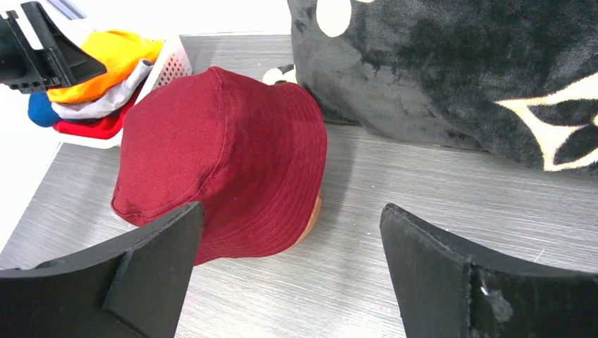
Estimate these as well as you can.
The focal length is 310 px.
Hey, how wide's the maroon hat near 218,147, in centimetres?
19.1cm
